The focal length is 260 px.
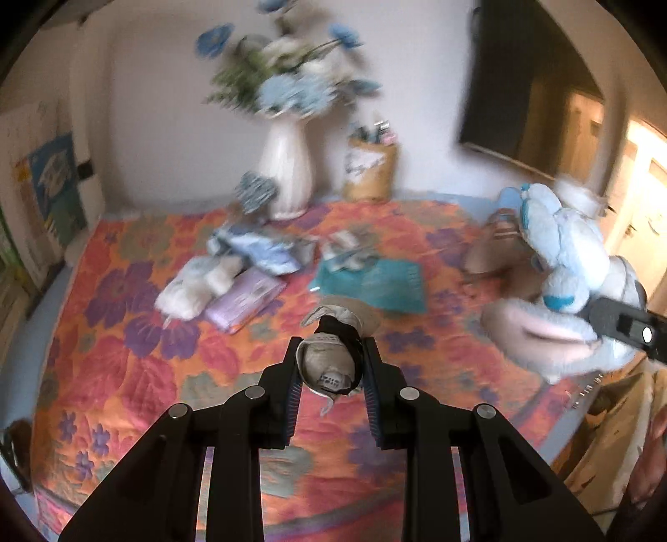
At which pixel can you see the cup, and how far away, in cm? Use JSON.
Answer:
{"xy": [369, 173], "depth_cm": 41.4}

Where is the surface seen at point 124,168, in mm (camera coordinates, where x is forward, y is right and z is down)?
(320, -376, -201)

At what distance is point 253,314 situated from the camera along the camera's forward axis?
9.04 inches

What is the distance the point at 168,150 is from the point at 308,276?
1.128 feet

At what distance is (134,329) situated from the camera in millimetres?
196

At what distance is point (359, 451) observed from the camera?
0.500 feet

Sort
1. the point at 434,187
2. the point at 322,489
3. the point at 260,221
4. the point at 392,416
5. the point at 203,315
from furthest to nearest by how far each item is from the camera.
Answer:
the point at 434,187 → the point at 260,221 → the point at 203,315 → the point at 322,489 → the point at 392,416

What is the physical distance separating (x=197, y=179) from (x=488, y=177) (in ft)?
2.338

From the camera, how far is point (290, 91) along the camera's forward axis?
249 mm

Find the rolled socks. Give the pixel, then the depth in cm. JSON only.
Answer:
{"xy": [329, 363], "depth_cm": 10.2}

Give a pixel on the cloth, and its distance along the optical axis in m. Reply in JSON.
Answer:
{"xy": [125, 334], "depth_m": 0.190}

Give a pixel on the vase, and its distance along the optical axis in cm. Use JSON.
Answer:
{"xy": [288, 171], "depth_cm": 32.6}

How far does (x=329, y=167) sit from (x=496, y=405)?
1.503 feet

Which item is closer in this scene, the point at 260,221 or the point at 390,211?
the point at 260,221

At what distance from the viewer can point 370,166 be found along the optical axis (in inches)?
15.98

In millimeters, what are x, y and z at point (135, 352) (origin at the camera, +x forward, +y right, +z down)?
(179, -180, 68)

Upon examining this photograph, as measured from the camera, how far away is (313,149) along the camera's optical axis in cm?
42.6

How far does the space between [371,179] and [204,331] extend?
1.171 ft

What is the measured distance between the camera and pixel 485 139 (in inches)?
15.94

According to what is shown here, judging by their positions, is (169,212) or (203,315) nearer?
(203,315)

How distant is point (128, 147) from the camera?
30.2 cm
